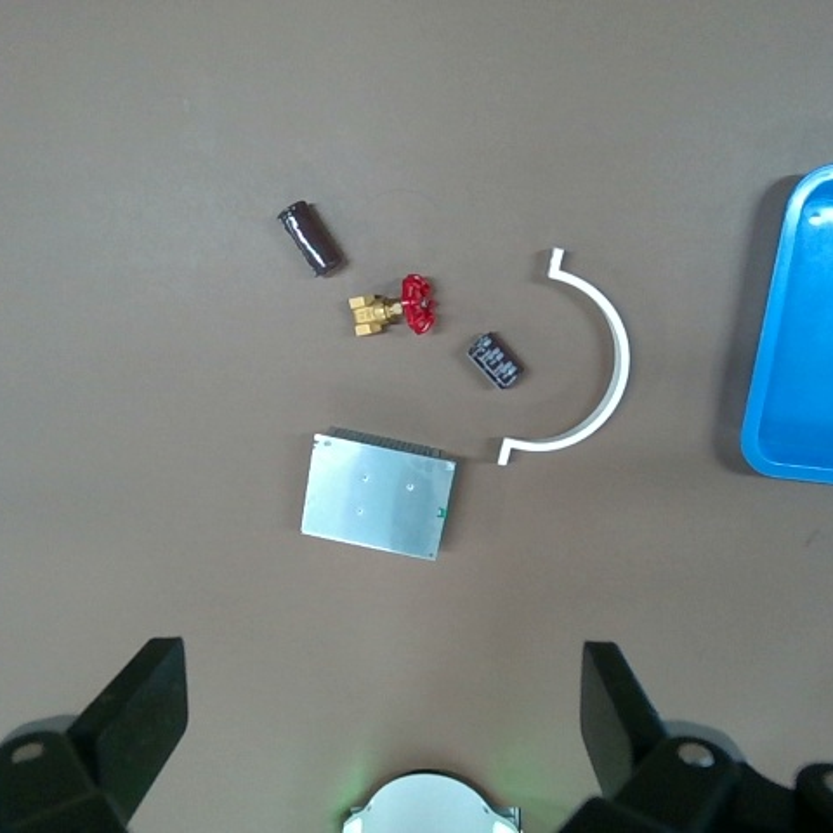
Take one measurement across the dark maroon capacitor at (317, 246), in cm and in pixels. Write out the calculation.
Real span ≈ 6.4 cm
Opposite edges: (290, 205), (333, 269)
Span in pixels = √((333 − 290)² + (269 − 205)²) = 77 px
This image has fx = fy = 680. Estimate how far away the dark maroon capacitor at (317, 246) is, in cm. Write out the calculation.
Distance = focal length × real span ÷ span in pixels = 680 × 6.4 ÷ 77 = 56.5 cm
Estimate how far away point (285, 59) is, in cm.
57.5
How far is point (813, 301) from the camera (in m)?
0.585
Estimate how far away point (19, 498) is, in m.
0.681
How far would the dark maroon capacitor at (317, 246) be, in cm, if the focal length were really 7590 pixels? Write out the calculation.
Distance = focal length × real span ÷ span in pixels = 7590 × 6.4 ÷ 77 = 630.9 cm
